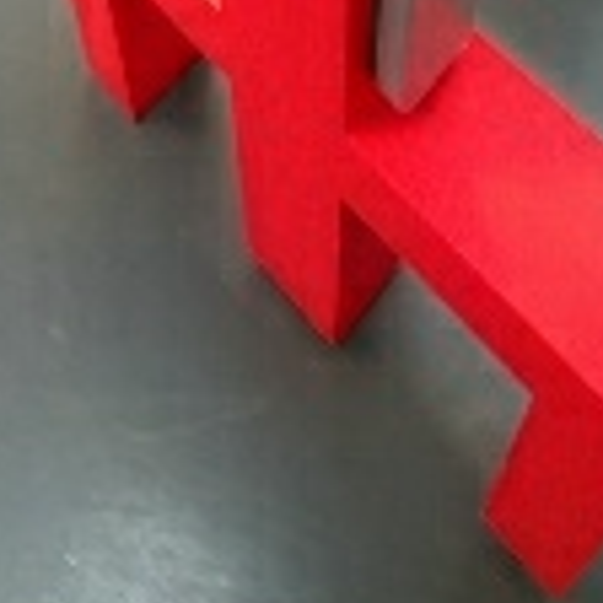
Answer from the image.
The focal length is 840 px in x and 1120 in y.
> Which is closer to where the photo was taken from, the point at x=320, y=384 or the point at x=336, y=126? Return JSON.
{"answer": "point at x=336, y=126"}
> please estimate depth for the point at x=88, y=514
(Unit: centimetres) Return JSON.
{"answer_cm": 19.5}
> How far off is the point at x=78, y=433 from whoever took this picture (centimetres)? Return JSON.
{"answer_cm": 20.0}
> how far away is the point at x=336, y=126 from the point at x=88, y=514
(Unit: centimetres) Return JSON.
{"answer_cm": 9.2}
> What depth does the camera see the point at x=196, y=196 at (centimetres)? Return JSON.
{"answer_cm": 22.0}
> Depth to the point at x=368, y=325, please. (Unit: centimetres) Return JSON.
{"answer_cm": 21.0}
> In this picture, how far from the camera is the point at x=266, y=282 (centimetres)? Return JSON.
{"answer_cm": 21.3}
